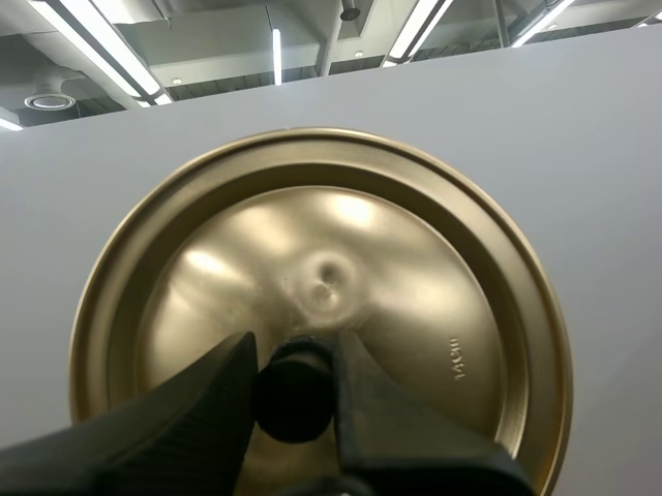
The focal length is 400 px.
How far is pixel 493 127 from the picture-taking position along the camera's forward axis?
0.452 metres

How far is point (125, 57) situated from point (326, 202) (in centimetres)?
228.4

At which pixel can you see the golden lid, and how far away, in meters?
(414,310), 0.159 meters

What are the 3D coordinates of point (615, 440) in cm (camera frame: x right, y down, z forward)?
(33.8, 23.6, 48.5)

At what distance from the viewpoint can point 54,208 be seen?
384 millimetres

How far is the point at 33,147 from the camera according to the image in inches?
15.35

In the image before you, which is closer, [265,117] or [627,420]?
[265,117]

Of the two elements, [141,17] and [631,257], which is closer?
[631,257]

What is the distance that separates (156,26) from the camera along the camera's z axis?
7.701 ft

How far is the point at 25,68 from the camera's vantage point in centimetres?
222.3

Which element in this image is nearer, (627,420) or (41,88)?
(627,420)

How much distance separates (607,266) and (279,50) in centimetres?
242.3

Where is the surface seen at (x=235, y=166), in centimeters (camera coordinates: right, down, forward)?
(-4.1, -3.2, 16.0)

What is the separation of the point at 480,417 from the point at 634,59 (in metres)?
0.542

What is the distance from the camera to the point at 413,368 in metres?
0.157

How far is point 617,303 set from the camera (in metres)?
0.485

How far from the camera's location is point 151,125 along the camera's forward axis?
397 millimetres

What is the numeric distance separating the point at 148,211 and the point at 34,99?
2765mm
